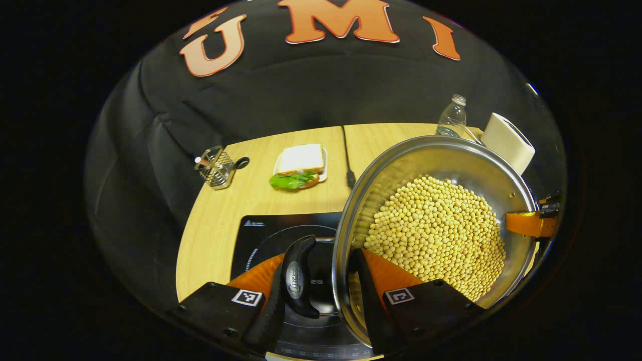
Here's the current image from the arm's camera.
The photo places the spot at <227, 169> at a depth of forty-one centimetres.
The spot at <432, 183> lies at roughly eighteen centimetres from the camera.
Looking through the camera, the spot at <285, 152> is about forty centimetres away.
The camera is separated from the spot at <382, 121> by fifty-one centimetres.
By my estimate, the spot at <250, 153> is forty-nine centimetres from the camera.
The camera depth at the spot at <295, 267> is ten centimetres.
